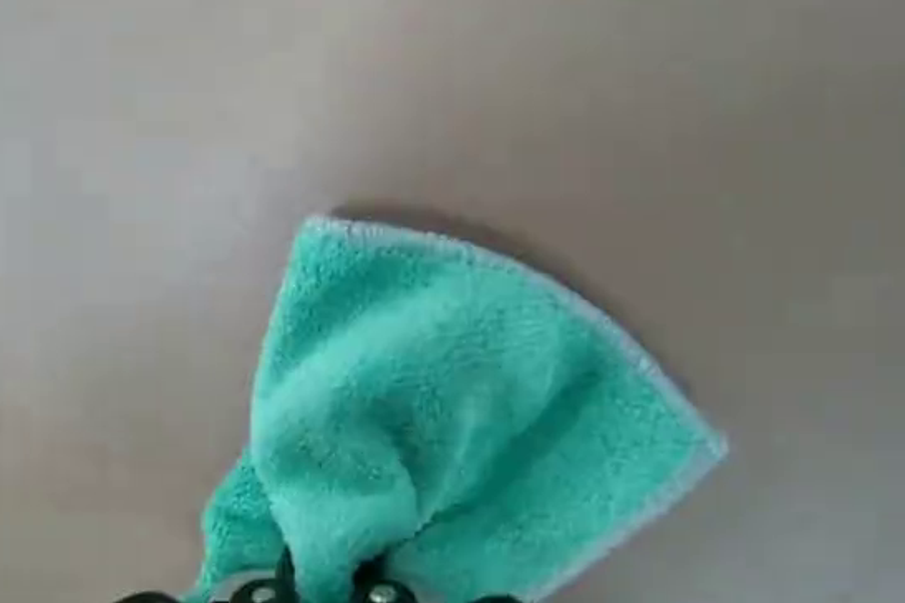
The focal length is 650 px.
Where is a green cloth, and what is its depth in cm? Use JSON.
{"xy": [458, 421], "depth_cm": 13.3}
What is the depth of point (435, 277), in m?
0.132
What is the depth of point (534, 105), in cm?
13.7
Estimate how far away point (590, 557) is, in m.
0.145
